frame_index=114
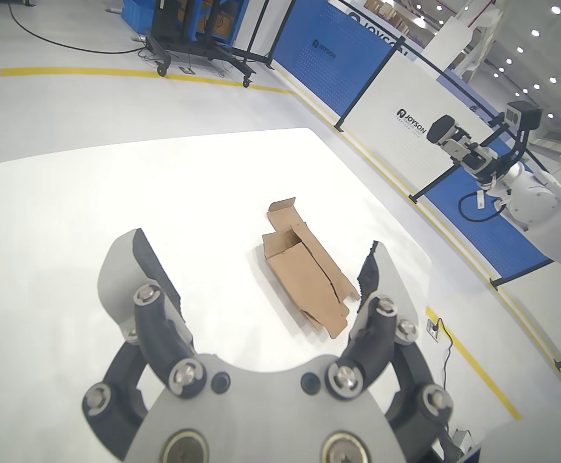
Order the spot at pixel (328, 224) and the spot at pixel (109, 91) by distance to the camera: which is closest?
the spot at pixel (328, 224)
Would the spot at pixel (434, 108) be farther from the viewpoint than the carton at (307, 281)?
yes
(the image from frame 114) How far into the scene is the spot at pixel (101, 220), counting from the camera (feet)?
0.8 feet
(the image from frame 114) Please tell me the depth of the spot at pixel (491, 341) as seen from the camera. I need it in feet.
5.6 feet
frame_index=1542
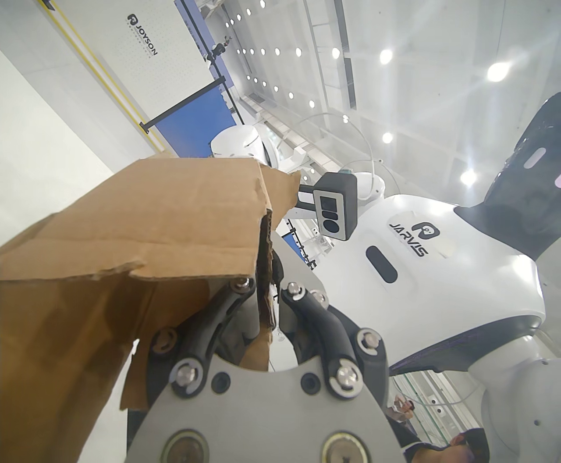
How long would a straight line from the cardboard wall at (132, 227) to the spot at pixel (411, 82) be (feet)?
16.8 feet
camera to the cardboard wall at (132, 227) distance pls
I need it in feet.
0.2 feet
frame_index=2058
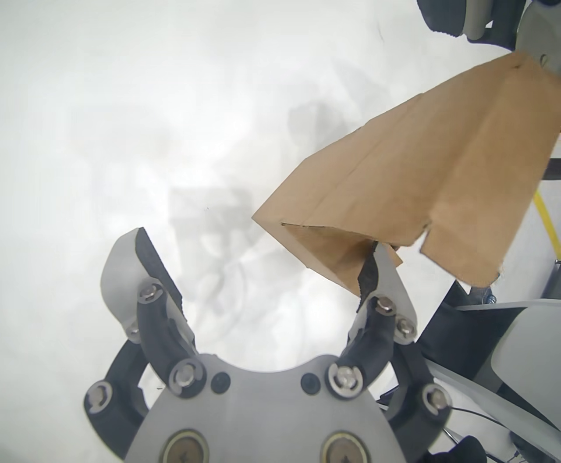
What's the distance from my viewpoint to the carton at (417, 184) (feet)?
0.2 feet
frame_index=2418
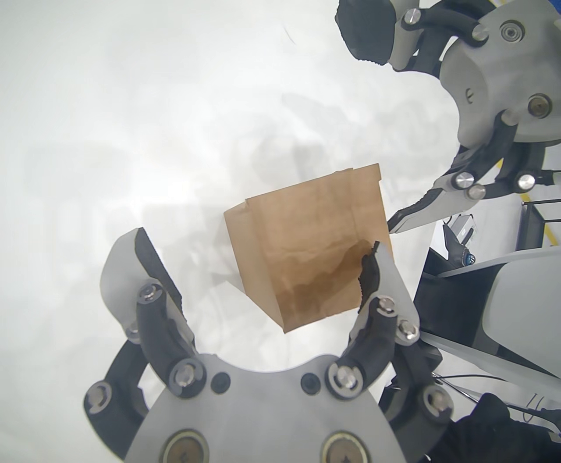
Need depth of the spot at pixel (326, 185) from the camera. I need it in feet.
0.4 feet
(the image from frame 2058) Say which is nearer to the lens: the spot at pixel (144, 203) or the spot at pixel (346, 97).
the spot at pixel (144, 203)
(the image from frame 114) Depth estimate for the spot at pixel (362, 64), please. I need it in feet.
7.9 feet
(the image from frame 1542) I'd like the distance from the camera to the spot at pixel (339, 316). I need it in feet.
0.3 feet
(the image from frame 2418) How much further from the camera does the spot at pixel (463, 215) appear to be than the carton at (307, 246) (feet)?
3.7 feet
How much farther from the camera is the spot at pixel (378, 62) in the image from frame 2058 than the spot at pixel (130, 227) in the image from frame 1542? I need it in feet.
0.5 feet
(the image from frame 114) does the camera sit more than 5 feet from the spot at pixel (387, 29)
yes
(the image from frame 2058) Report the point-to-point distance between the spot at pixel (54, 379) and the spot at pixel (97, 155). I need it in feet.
0.6 feet
